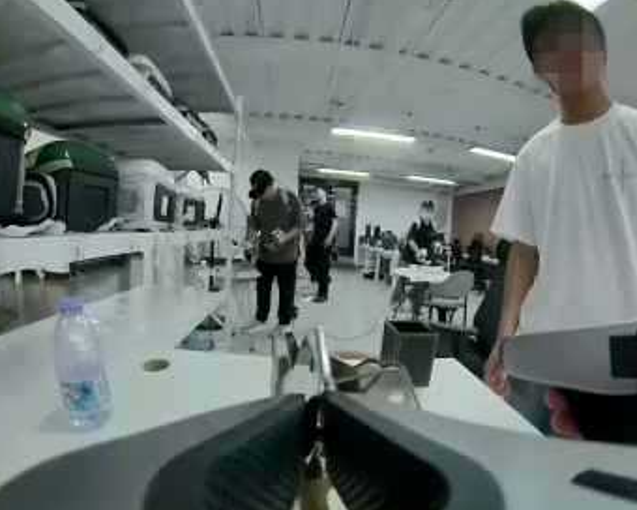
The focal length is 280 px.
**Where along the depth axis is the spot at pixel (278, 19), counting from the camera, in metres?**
Somewhere near 2.00 m.

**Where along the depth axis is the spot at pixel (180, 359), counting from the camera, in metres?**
Somewhere near 0.57 m.

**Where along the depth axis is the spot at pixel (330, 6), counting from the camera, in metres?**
Somewhere near 1.83 m.

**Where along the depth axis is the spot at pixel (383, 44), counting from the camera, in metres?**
Somewhere near 2.27 m.

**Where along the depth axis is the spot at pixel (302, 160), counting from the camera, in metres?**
Somewhere near 4.92 m.

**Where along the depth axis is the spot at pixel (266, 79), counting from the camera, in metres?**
Somewhere near 2.99 m.

